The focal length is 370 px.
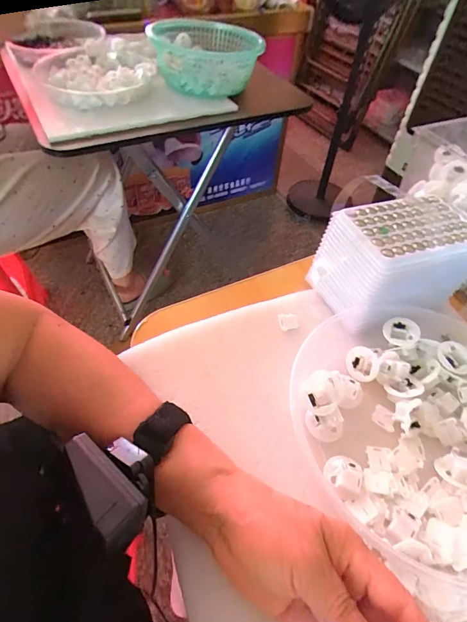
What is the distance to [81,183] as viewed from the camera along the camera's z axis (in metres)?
0.898

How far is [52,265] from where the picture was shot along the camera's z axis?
1.377 meters

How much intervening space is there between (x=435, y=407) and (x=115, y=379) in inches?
10.95

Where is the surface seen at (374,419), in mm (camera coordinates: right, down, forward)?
(126, 97, 332)

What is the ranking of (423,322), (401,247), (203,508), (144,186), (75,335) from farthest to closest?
(144,186)
(423,322)
(401,247)
(75,335)
(203,508)

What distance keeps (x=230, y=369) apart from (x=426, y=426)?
0.590ft

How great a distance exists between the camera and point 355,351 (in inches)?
13.99

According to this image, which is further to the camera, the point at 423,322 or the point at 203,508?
the point at 423,322

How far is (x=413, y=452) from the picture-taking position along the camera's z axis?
0.313 m

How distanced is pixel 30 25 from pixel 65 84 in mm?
422

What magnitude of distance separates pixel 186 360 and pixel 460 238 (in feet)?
0.947

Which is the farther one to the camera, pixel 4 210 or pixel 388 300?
pixel 4 210

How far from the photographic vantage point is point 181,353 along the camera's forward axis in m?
0.355

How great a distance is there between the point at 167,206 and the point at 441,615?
4.763 feet

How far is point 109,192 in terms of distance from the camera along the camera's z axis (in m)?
0.983

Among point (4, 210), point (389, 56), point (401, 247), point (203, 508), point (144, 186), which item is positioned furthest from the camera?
point (389, 56)

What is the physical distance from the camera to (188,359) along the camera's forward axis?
1.160 feet

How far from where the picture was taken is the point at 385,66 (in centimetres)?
190.9

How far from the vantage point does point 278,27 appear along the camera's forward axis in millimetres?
1294

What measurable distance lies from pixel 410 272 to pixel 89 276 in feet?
4.194

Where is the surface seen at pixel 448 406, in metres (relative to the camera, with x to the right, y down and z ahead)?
(0.193, 0.086, 0.334)

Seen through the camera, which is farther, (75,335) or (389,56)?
(389,56)

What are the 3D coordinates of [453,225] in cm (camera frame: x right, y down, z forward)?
(22.2, -8.6, 37.4)
